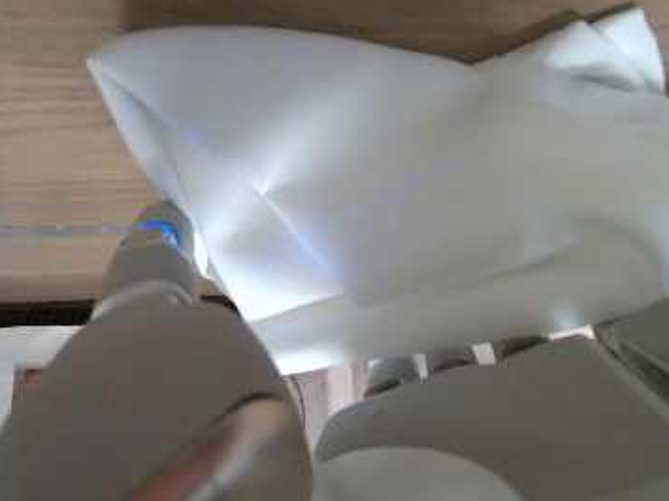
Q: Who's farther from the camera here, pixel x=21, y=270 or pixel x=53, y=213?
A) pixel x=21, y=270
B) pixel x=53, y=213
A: A
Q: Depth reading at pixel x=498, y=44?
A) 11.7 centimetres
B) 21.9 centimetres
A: A
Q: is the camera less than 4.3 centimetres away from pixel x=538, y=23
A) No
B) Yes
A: A
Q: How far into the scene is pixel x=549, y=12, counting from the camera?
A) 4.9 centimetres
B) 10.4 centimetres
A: B
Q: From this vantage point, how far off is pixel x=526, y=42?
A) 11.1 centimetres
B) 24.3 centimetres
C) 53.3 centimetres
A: A
